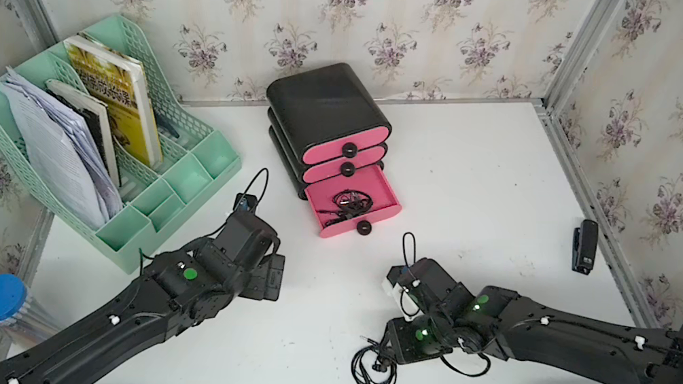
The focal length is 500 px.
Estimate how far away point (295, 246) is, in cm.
101.6
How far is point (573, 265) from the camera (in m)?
0.96
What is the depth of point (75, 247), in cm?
99.2
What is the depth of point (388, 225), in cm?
101.2
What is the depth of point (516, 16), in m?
1.10
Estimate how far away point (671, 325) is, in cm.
90.5
